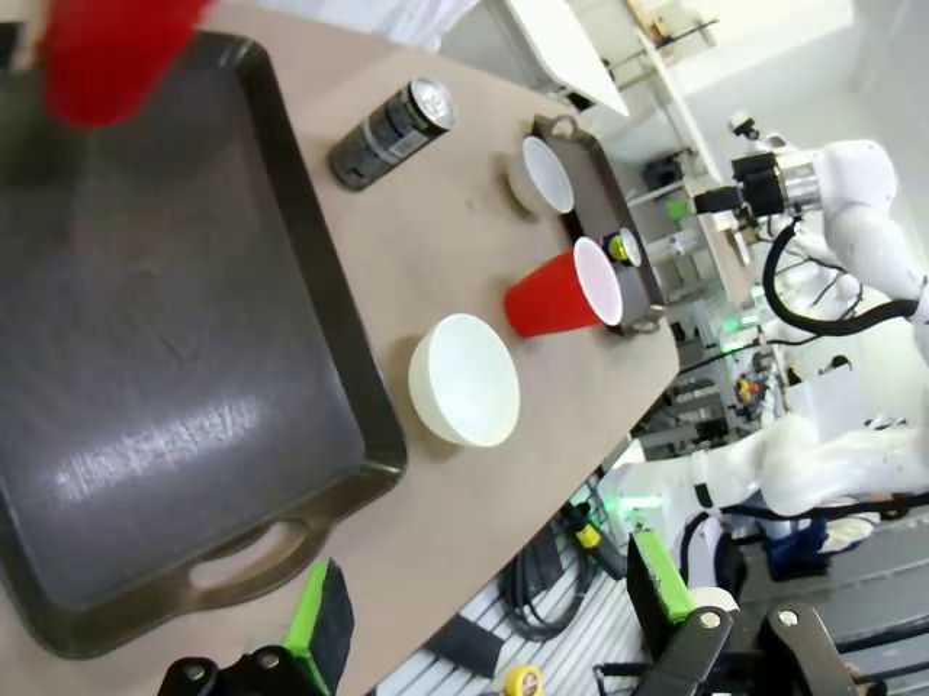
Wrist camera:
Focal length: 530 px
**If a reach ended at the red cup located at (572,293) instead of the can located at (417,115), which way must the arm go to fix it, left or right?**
left

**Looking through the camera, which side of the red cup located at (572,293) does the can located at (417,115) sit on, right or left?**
left

